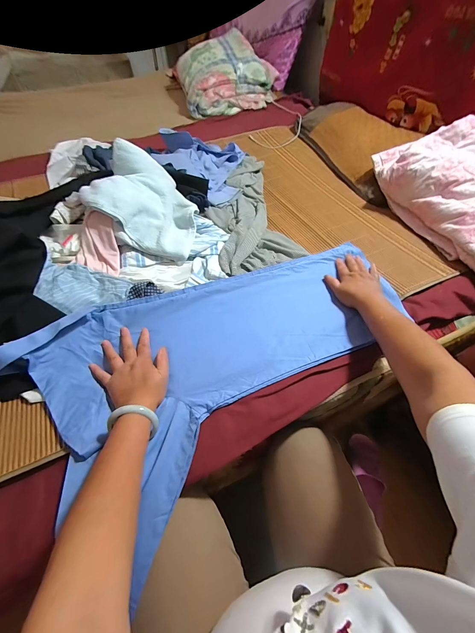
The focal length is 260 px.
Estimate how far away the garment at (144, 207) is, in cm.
66.4
